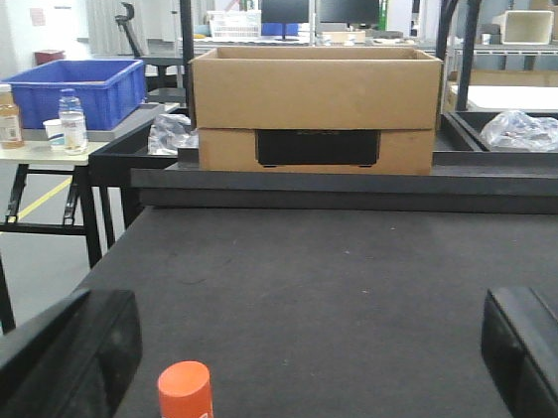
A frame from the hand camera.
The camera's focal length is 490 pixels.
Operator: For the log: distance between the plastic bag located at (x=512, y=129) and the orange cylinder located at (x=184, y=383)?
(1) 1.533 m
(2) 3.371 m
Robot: 1
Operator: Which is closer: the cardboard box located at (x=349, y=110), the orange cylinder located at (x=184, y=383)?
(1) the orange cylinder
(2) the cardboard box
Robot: 1
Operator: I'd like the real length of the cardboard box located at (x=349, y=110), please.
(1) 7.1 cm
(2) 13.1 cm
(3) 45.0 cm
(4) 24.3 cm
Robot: 3
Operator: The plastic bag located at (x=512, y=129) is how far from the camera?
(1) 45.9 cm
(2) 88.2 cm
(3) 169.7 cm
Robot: 3
